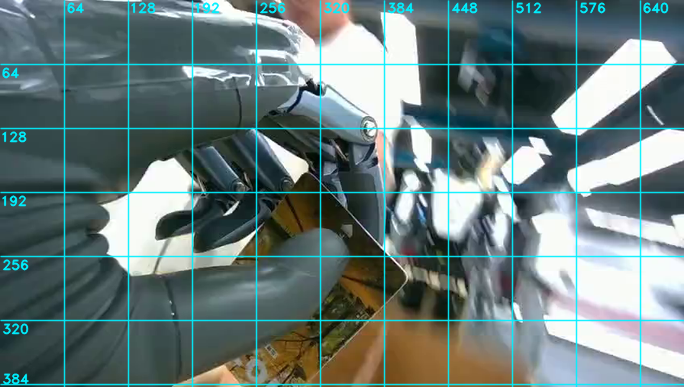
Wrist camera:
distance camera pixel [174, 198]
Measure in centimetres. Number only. 62.0
